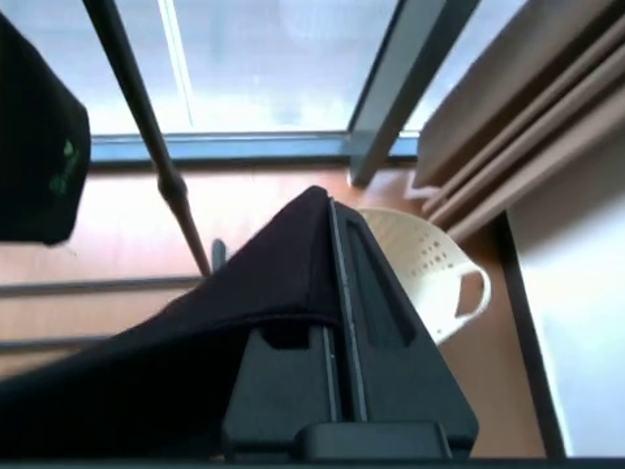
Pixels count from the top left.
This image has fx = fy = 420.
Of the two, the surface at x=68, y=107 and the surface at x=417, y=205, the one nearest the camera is the surface at x=68, y=107.
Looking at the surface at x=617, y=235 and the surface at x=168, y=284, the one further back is the surface at x=168, y=284.
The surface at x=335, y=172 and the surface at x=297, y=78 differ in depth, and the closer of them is the surface at x=297, y=78.
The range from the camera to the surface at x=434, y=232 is 114 centimeters.
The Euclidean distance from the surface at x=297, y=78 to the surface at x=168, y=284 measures 76 centimeters.
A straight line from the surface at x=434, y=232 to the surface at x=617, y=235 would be 41 centimeters long.
